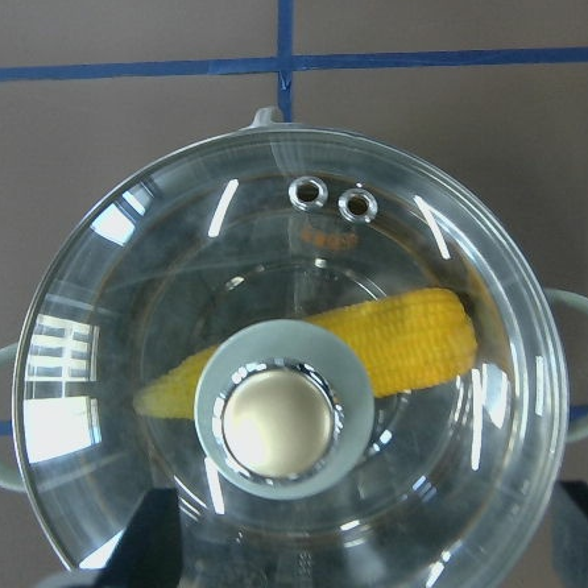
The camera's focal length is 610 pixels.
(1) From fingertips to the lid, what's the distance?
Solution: 3.2 inches
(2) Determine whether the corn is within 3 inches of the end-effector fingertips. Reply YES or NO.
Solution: NO
